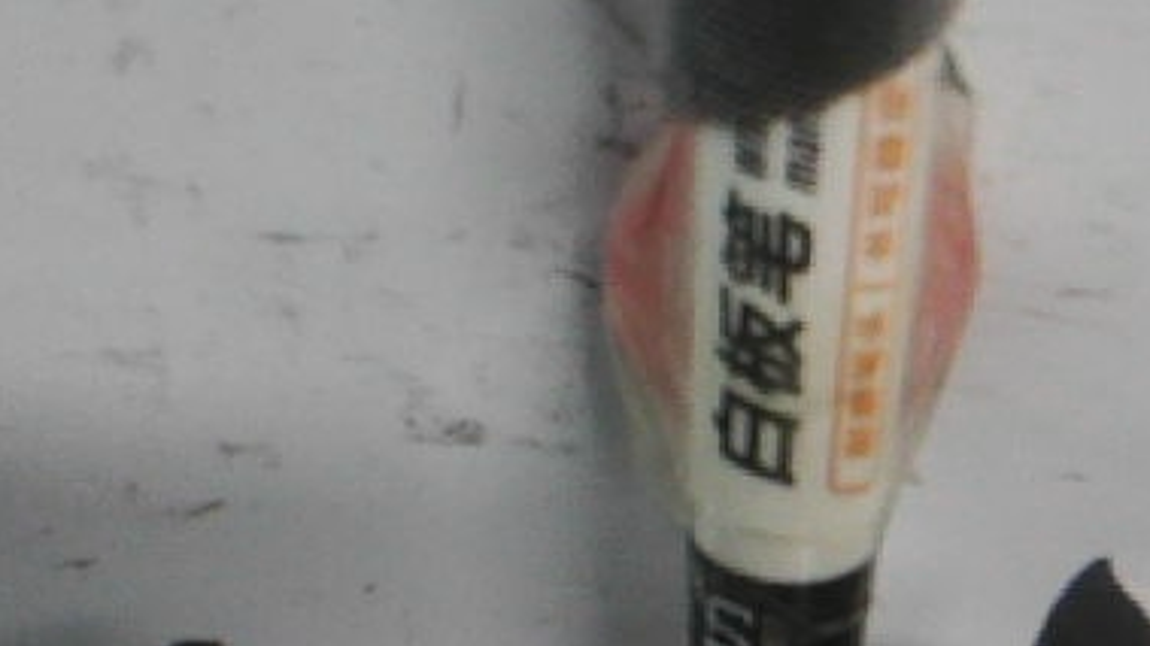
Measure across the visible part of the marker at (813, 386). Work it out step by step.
Real span ≈ 2.4 cm
Edge pixels: (622, 377), (937, 392)
Apparent span = √((937 - 622)² + (392 - 377)²) = 315 px
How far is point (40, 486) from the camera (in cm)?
14.4
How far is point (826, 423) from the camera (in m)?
0.10
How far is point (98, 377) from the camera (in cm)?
13.8
